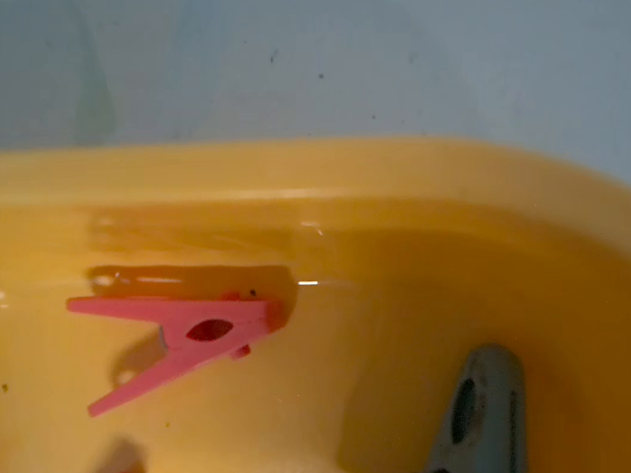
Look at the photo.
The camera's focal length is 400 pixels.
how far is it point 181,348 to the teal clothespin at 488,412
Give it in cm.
8 centimeters.

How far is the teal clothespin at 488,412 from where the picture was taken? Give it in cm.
9 centimeters.

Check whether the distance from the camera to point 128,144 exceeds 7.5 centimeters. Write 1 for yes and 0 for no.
1

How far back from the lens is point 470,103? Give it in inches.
4 inches.

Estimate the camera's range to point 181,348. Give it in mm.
110 millimeters.

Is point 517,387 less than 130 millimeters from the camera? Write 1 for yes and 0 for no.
1

